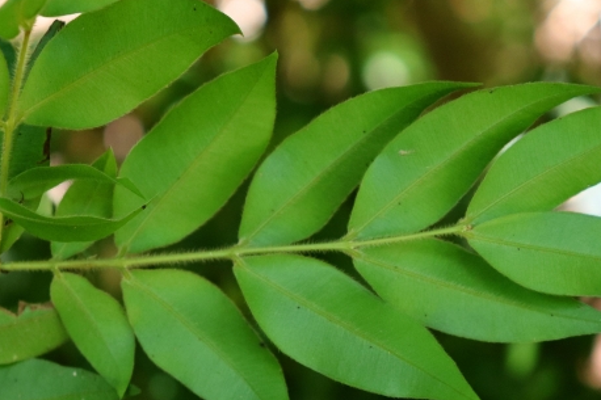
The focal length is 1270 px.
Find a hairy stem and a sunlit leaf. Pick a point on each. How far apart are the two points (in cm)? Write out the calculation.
Hairy stem: at (234, 252), depth: about 24.5 cm
Sunlit leaf: at (347, 331), depth: about 23.4 cm
Difference in the image plane: about 2.6 cm
Depth difference = 24.5 - 23.4 = 1.1 cm
Total distance = sqrt(difference in the image plane^2 + depth difference^2) = sqrt(2.6^2 + 1.1^2) = 2.8 cm
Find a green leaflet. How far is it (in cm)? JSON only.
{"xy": [595, 257], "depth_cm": 22.8}
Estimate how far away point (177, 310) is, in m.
0.241
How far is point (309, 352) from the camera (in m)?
0.233
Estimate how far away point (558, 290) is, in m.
0.227
